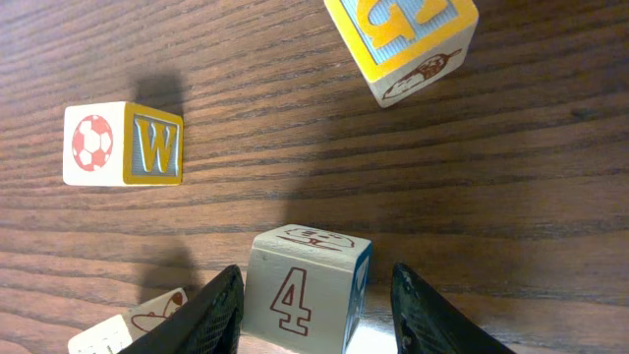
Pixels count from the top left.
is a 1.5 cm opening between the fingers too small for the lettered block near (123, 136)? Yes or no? Yes.
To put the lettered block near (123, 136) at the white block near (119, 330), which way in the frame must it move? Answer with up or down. Down.
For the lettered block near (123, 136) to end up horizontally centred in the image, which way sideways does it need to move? Right.
